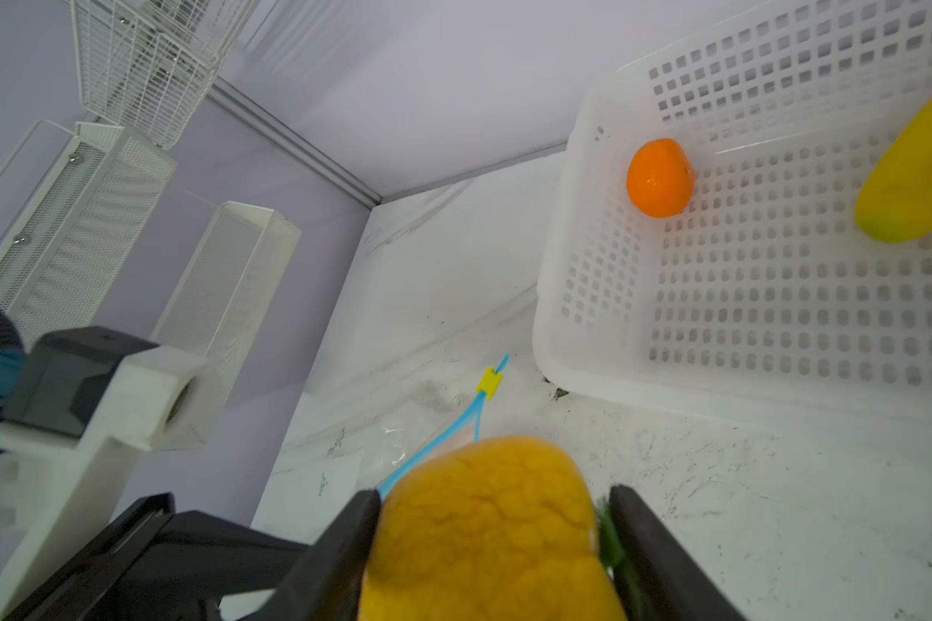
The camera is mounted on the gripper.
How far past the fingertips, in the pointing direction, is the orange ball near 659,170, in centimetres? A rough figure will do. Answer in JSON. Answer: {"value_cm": 25}
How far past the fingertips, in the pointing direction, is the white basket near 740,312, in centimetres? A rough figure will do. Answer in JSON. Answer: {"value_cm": 18}
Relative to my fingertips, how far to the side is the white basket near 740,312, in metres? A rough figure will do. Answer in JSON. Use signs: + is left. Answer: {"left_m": -0.19}
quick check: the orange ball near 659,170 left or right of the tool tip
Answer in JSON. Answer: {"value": "right"}
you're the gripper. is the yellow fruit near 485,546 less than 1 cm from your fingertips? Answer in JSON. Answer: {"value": false}
